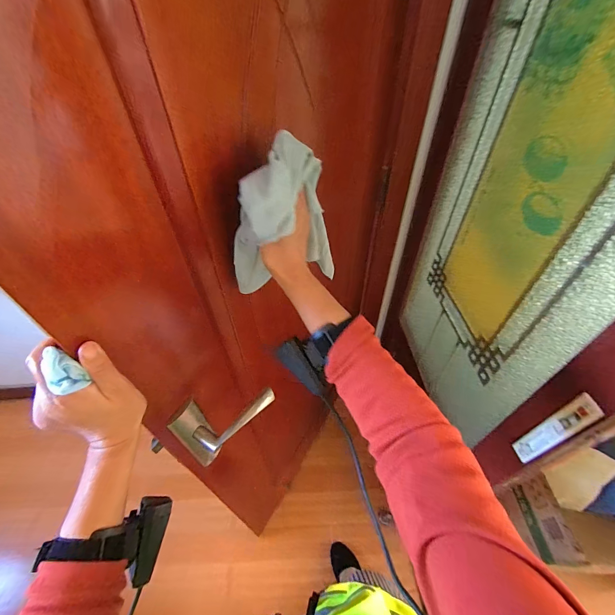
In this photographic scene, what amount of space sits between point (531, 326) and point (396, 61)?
592mm

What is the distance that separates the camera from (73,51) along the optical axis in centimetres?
17.7

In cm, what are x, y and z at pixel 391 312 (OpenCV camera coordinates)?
(31.1, 1.7, 113.5)

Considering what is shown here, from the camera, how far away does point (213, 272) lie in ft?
1.213

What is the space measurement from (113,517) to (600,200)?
61.5 centimetres

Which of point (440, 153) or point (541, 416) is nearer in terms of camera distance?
point (541, 416)

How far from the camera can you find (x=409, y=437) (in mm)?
270

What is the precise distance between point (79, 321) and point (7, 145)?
0.136m

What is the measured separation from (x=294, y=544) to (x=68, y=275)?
1282mm

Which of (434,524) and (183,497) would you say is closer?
(434,524)

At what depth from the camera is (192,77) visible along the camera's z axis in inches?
10.15

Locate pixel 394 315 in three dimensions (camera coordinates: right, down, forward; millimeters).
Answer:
(316, 26, 1106)

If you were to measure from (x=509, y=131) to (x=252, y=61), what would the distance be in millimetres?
423

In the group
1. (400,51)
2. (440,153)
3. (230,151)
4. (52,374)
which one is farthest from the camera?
(440,153)

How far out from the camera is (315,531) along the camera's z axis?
1144mm

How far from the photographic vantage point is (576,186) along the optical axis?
0.383 metres

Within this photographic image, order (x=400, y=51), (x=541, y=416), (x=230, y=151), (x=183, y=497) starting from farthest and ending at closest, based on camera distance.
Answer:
(x=183, y=497) > (x=400, y=51) > (x=541, y=416) > (x=230, y=151)

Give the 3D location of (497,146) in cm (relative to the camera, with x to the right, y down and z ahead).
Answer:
(32.3, -27.5, 51.1)

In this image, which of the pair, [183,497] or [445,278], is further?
[183,497]

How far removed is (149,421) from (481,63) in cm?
79.7

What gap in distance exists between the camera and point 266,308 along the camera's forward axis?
0.520 m

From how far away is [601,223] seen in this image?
356mm

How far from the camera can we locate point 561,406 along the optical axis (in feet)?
1.402
